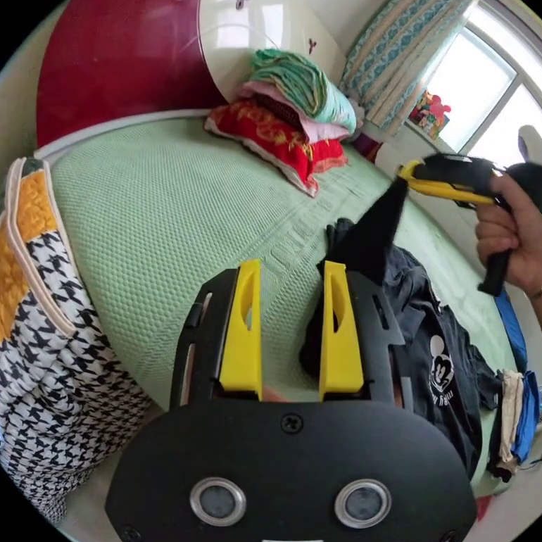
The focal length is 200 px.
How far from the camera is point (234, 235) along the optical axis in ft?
1.15

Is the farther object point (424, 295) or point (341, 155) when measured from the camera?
point (341, 155)

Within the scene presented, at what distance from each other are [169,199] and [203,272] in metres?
0.17

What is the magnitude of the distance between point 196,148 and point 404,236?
83.6 cm

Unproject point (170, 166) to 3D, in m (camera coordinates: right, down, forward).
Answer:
(-0.234, -0.235, 0.388)

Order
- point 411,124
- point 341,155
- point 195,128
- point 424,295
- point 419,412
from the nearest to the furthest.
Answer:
point 419,412 → point 424,295 → point 195,128 → point 341,155 → point 411,124

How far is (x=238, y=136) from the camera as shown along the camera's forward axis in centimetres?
58.9

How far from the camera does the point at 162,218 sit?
1.003 ft

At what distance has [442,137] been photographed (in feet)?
3.68

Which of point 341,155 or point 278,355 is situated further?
point 341,155

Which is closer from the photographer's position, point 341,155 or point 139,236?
point 139,236

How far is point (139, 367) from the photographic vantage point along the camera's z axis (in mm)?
206

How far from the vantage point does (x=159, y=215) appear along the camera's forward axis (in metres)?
0.31

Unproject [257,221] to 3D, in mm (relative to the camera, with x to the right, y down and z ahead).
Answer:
(-29, -100, 396)

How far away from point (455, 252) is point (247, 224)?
166.6 centimetres

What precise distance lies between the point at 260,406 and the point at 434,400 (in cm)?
51.4

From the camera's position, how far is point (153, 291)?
238 millimetres

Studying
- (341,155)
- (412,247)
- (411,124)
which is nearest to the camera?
(412,247)

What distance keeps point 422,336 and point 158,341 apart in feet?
1.65

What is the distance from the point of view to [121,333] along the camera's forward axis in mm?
206

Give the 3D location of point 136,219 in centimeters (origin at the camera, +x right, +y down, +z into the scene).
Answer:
(-22.1, -8.3, 28.0)

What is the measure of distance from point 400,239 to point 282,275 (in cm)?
59.4

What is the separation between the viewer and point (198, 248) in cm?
30.3
